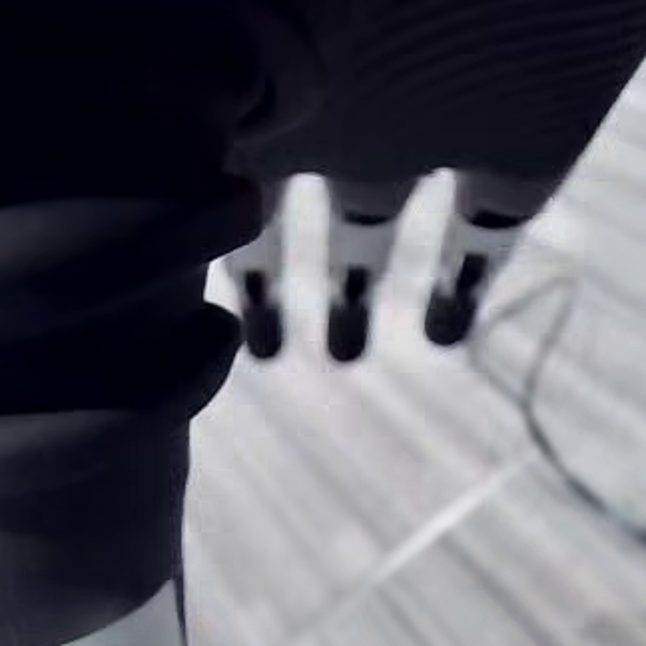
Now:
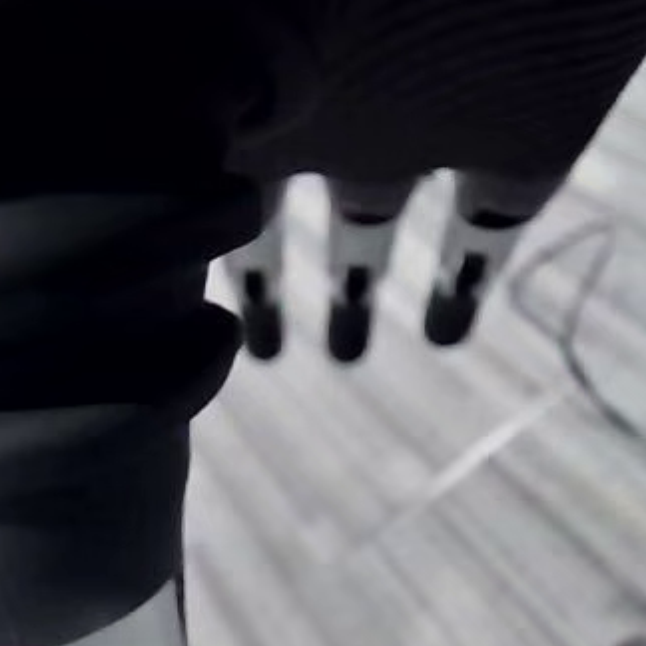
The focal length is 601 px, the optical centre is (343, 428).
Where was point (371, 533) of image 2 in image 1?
[312, 621]
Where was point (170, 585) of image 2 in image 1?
on the gripper
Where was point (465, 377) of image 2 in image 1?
[419, 443]
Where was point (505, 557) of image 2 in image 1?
out of view
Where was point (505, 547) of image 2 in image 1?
[460, 643]
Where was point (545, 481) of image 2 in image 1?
[506, 564]
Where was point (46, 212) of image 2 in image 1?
on the gripper
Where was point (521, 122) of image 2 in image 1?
on the gripper
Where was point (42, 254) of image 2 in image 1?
on the gripper
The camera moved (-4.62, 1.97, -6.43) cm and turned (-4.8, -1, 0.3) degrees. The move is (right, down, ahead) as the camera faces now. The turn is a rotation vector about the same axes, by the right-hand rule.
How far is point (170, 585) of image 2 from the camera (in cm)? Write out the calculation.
Match in image 1: it moves with the camera, so can't triangulate
Estimated depth ≈ 7.5 cm
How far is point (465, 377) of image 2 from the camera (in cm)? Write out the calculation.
Match in image 1: (419, 443)
Lens distortion: small
Without the rotation = (419, 443) rotated by (4.8, 1, -0.3) degrees = (430, 392)
Parallax in x = 430 − 465 = -35 px
Pixels from centre = 430 − 343 = 87 px
Depth = (focal length × move right − pixels from centre × move ahead) / parallax = (601 × (-4.62) − 87 × (-6.43)) / (-35) = (-2776.62 − (-559.41)) / (-35) = -2217.21 / (-35) = 63.3 cm
